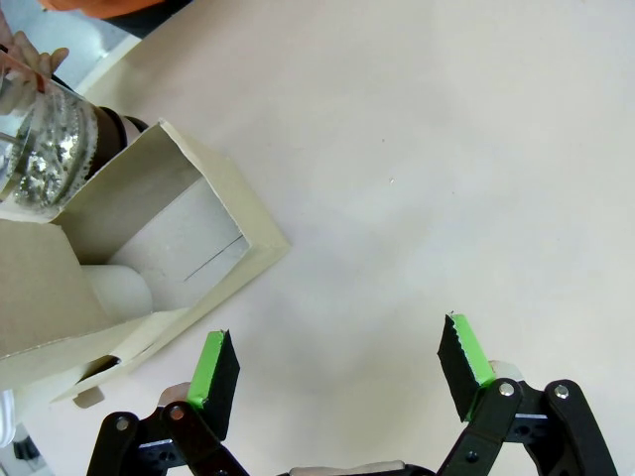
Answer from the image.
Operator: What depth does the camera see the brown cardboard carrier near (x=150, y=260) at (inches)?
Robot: ~10.2 in
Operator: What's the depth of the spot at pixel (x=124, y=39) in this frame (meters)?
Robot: ~1.279 m
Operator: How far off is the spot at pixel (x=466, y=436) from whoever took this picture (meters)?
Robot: ~0.071 m
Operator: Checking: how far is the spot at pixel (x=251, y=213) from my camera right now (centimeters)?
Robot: ~20.2 cm
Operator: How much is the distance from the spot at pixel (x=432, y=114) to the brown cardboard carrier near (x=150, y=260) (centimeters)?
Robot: ~23.6 cm
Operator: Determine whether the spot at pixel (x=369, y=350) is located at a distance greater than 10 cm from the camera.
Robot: yes
